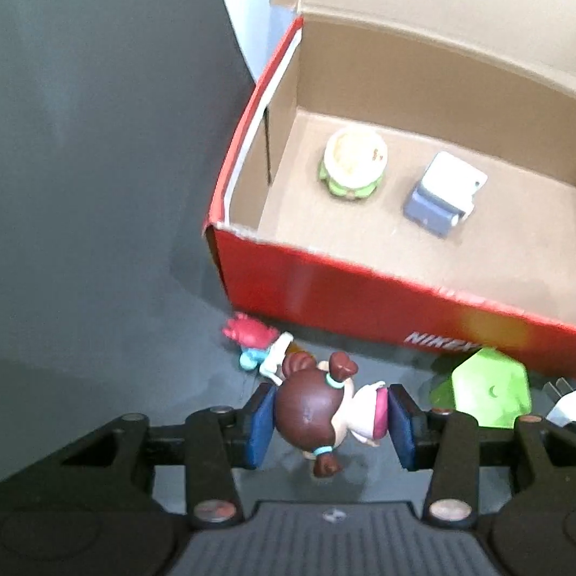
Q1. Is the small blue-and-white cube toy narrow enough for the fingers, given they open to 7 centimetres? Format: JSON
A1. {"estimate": true}

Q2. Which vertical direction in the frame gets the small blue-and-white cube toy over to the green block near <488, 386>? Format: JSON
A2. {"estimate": "down"}

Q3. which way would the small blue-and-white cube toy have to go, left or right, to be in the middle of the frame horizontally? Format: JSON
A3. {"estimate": "left"}

